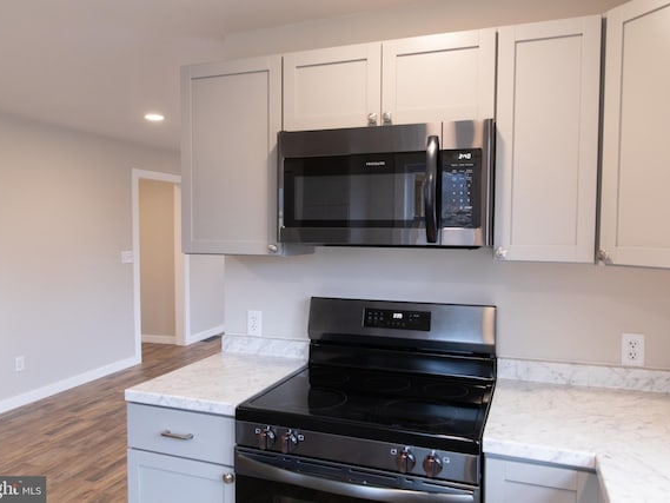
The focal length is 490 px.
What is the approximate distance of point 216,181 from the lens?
6.41 ft

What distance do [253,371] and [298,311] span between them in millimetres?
352

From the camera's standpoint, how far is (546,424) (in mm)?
1392

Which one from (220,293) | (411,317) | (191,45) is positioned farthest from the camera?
(220,293)

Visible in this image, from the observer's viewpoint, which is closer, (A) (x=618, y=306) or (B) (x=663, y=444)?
(B) (x=663, y=444)

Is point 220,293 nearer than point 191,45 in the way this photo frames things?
No

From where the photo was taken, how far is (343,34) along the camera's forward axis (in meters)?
2.05

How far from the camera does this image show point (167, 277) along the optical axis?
6083mm

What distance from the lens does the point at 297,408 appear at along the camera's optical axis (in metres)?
1.52

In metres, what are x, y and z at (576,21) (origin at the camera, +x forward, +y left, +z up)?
(1.50, -0.75, 0.71)

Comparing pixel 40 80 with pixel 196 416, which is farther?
pixel 40 80

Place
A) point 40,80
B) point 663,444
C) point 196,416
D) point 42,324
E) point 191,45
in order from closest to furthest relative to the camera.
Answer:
point 663,444
point 196,416
point 191,45
point 40,80
point 42,324

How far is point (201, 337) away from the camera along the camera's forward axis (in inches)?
248

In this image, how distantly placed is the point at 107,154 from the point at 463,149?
415cm

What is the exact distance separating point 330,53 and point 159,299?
5078 mm

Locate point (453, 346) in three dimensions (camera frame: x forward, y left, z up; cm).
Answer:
(183, -45, -36)

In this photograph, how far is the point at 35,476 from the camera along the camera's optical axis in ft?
9.43

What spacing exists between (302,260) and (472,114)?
3.13 ft

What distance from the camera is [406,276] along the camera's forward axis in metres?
1.99

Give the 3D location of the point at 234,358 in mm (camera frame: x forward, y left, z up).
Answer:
(2141, 437, -469)

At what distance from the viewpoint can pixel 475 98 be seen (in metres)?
1.61

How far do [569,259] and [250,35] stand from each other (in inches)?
64.9

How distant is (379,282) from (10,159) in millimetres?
3395
